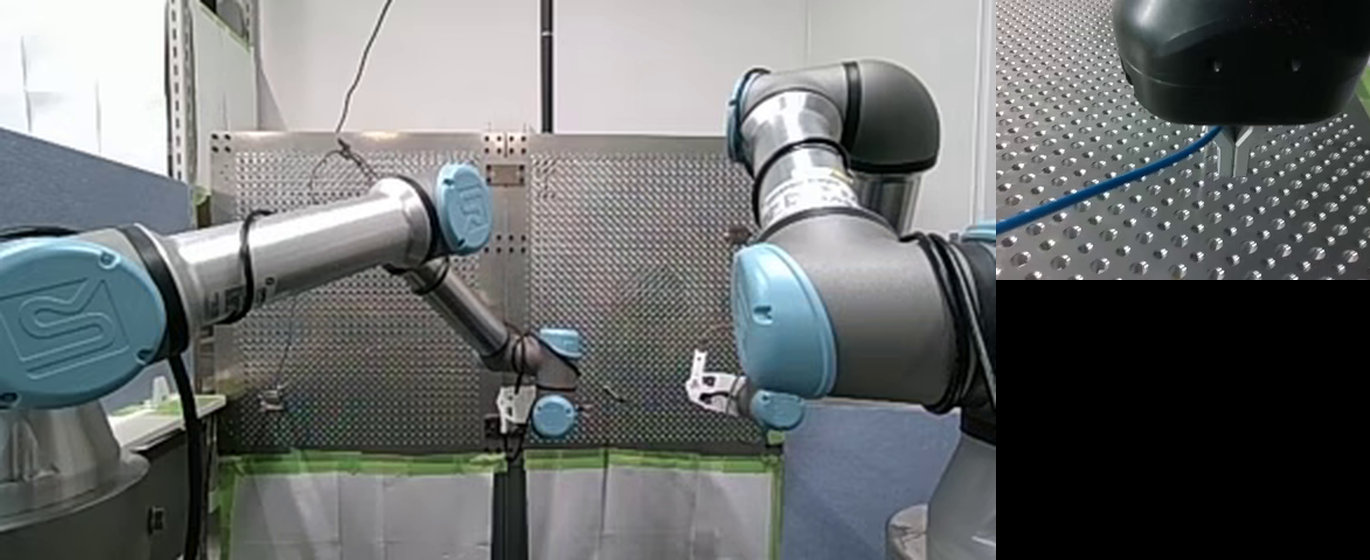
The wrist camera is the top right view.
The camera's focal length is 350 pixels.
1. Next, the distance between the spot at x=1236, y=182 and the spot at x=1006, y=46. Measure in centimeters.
My estimate is 30.5 centimeters.
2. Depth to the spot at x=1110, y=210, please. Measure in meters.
About 0.218 meters.
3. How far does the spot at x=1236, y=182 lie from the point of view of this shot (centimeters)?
24.7 centimeters from the camera.
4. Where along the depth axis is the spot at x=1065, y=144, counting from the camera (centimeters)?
The depth is 26.7 centimeters.
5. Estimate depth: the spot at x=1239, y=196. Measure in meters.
I'd say 0.234 meters.
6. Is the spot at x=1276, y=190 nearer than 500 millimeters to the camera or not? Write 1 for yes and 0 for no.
1
